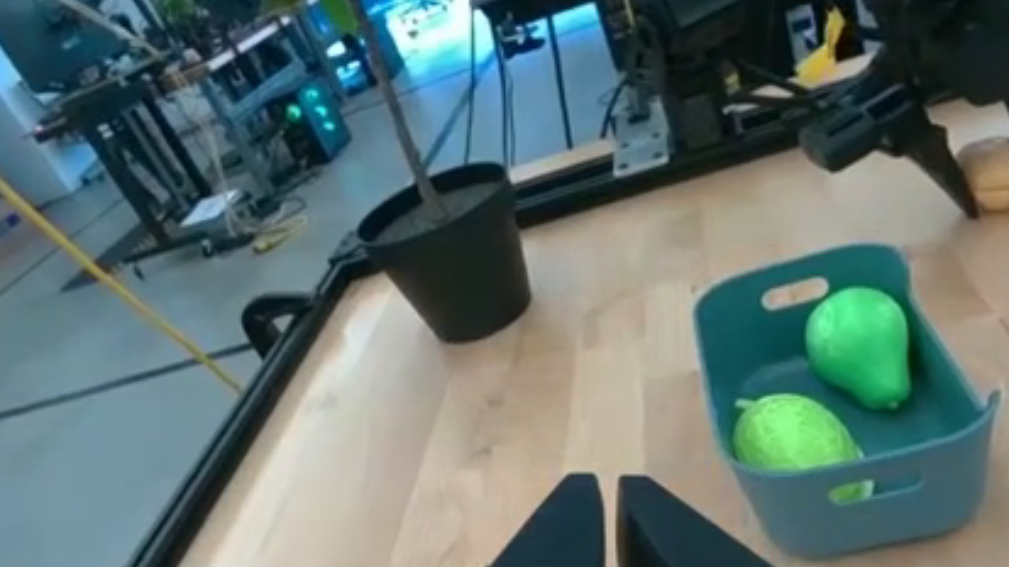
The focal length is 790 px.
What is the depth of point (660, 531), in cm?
8.7
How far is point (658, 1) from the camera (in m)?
0.602
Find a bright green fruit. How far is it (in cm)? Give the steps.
Position in the image: (858, 331)
Edge pixels: (858, 287), (858, 402)
Apparent size = 402 - 287 = 115 px
True size ≈ 5.5 cm
Depth = focal length * true size / apparent size = 790 * 5.5 / 115 = 37.8 cm
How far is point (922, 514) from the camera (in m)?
0.299
